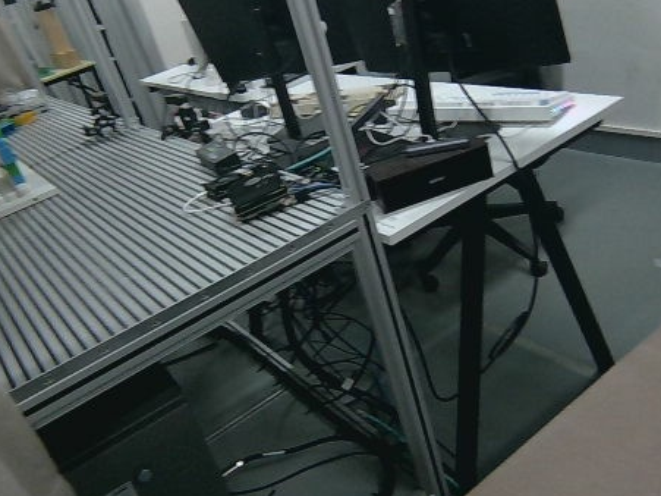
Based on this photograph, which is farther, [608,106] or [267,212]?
[608,106]

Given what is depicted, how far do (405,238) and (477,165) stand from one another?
21.1 cm

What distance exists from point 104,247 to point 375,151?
565 mm

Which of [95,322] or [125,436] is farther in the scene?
[125,436]

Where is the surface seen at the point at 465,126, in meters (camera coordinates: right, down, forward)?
(0.302, -0.271, 1.511)

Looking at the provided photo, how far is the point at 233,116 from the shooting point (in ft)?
6.29

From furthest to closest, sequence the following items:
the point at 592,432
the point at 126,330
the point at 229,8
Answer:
the point at 229,8
the point at 126,330
the point at 592,432

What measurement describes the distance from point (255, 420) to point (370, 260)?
41.86 inches

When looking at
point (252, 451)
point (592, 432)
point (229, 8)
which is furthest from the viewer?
point (252, 451)

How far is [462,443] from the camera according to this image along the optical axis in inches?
58.84

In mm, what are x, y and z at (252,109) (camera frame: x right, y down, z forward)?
(-211, -379, 1873)

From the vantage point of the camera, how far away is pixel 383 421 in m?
1.72

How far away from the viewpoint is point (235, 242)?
3.562 feet

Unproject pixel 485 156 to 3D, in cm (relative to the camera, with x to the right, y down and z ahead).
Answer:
(29.9, -17.6, 129.5)

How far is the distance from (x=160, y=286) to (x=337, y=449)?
3.134 ft

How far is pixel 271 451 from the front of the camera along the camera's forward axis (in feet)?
6.15

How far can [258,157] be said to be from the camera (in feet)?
4.75

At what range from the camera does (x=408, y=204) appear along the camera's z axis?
1.29 meters

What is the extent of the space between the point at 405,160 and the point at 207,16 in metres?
0.72

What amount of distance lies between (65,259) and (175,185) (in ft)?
0.93

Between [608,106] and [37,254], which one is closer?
[37,254]

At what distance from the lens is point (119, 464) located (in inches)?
44.18

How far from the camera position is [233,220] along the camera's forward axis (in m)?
1.17
